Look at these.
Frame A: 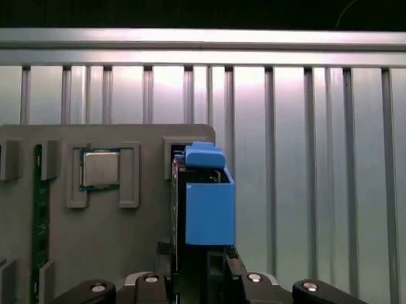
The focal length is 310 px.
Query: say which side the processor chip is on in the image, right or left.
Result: left
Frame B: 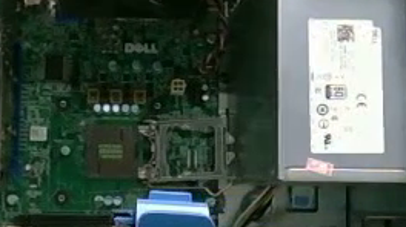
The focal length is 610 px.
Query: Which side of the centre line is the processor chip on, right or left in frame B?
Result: left
